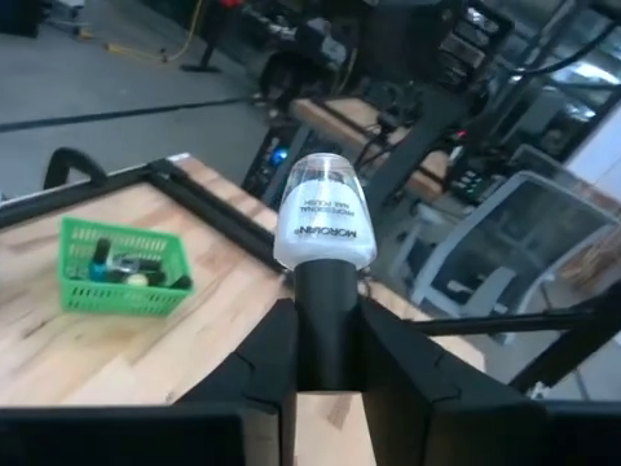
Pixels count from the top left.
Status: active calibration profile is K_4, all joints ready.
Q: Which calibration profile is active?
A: The active calibration profile is K_4.
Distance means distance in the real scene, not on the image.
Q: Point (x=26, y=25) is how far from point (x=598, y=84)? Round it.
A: 5.1 metres
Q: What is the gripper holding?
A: An upside-down nail polish bottle
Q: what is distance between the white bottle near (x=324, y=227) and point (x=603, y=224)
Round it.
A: 1.9 metres
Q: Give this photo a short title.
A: Robot workbench close-up
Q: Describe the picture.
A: A black gripper holds an upside-down white bottle with a black cap above a wooden table with a green basket of small items, with a grey chair and equipment in the background.
